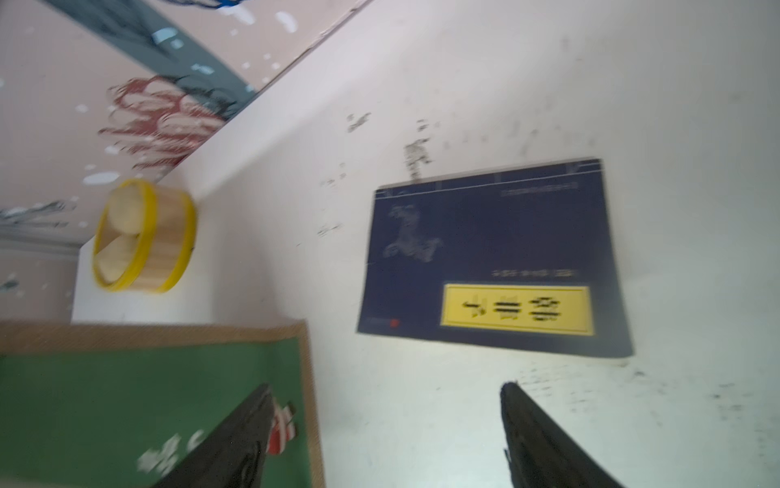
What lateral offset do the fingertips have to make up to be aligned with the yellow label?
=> right: 82 millimeters
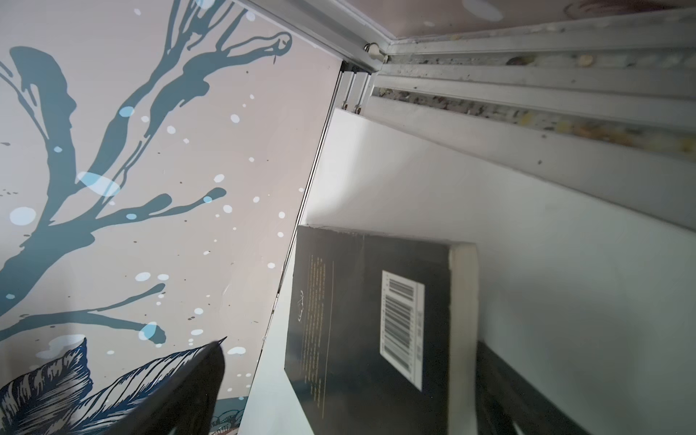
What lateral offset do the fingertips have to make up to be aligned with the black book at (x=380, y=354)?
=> right: 16 millimeters
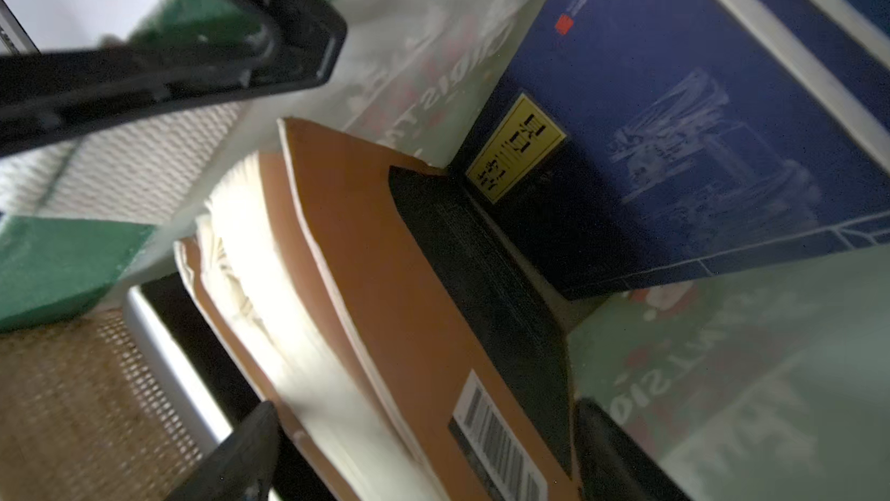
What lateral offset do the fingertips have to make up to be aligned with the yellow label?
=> right: 52 millimeters
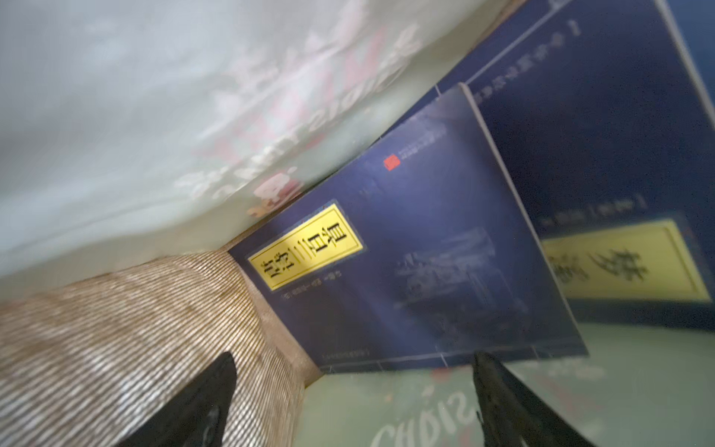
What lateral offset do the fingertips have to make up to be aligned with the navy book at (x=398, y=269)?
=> right: 23 millimeters
